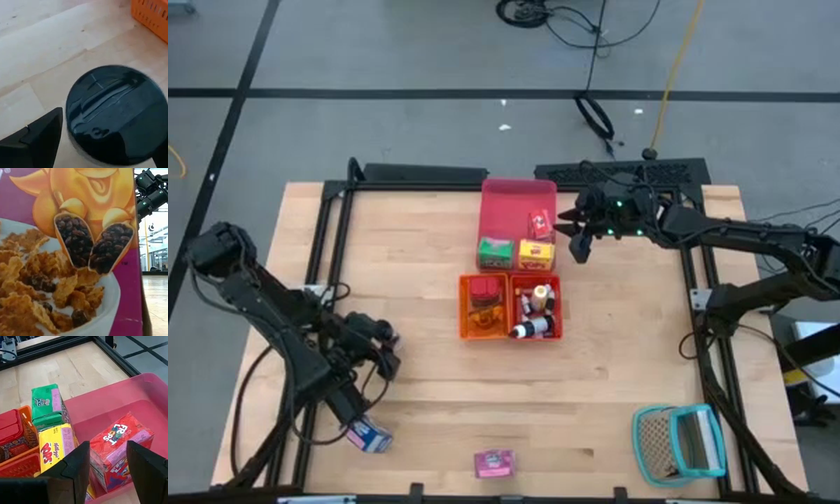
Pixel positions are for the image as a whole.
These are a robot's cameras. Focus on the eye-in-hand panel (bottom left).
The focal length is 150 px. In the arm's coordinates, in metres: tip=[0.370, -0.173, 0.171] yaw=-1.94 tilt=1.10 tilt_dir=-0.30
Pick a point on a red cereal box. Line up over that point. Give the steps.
Red cereal box: pixel (120, 448)
Spot straight below the gripper: (113, 491)
Gap right in the image ≈ 0.012 m
Gap up in the image ≈ 0.023 m
Image right, in the arm's axes = (cos(yaw), sin(yaw)) = (cos(-1.94), sin(-1.94)) = (-0.361, -0.933)
Image up, in the arm's axes = (-sin(yaw), cos(yaw)) = (0.933, -0.361)
Move = gap right · image right + gap up · image up = 0.012 · (-0.361, -0.933) + 0.023 · (0.933, -0.361) = (0.017, -0.019) m
Target = tip + move = (0.370, -0.173) + (0.017, -0.019) = (0.387, -0.192) m
Distance to move = √(0.017² + (-0.019)²) = 0.025 m
Lined up before the move (within 0.02 m)? 0.025 ≥ 0.02, so no
